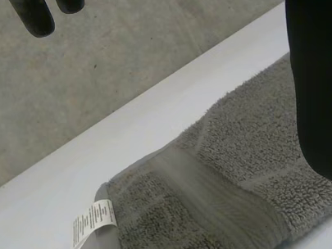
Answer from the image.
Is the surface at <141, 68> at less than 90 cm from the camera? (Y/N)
Y

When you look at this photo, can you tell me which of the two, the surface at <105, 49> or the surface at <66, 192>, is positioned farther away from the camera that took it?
surface at <105, 49>

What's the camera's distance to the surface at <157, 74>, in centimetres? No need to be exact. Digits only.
69

